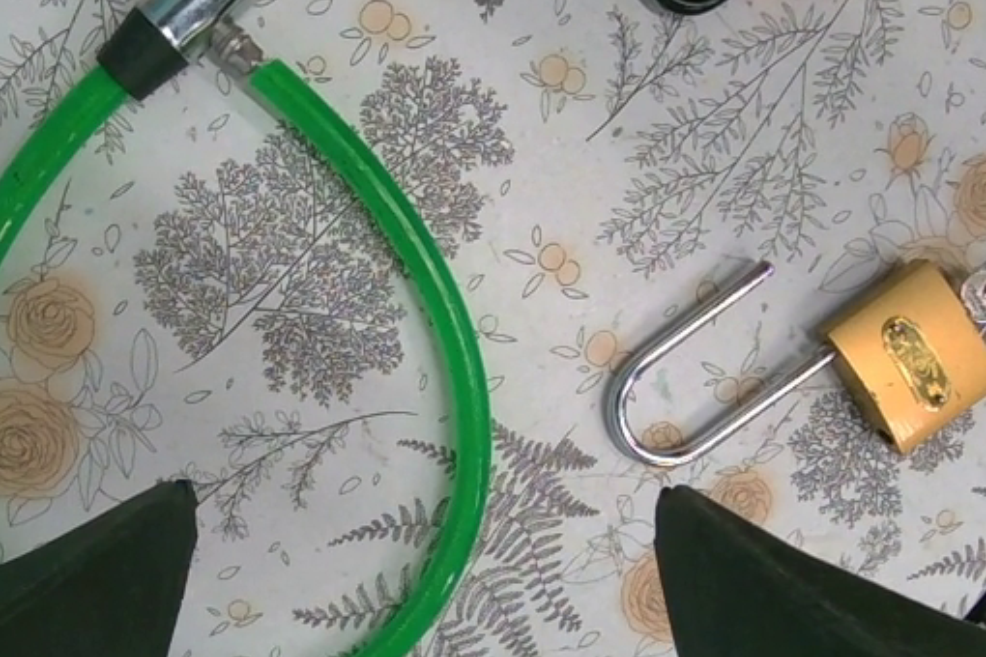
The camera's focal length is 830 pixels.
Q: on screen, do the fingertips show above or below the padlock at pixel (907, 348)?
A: below
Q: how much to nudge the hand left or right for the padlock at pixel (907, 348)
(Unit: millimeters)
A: 169 mm right
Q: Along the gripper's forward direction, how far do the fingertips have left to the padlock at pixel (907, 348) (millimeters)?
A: approx. 119 mm
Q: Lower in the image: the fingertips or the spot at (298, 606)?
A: the spot at (298, 606)
